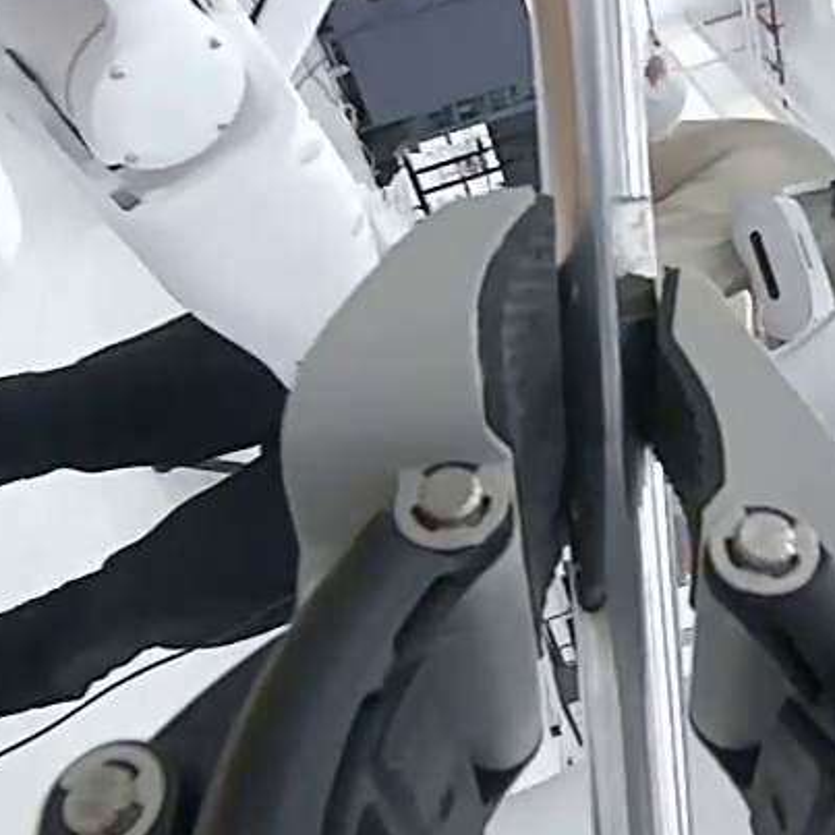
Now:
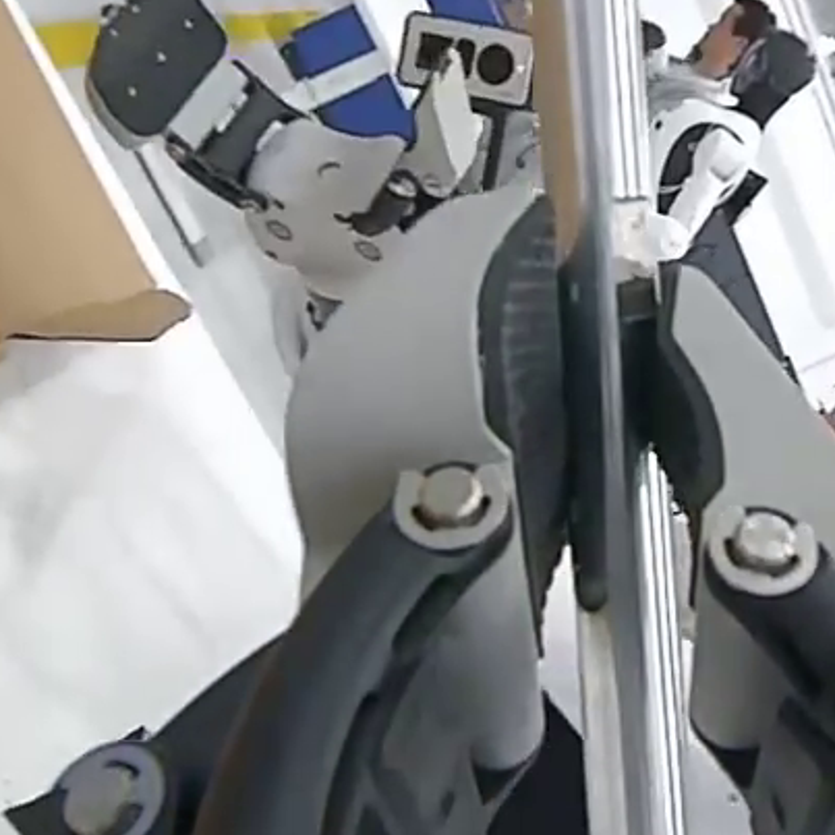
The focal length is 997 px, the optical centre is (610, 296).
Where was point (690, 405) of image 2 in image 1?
on the gripper
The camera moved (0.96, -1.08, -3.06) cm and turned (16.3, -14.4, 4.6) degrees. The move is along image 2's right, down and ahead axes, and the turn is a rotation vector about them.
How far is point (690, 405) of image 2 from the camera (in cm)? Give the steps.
Same point in image 1: it moves with the camera, so can't triangulate
Depth by eye ≈ 10.8 cm
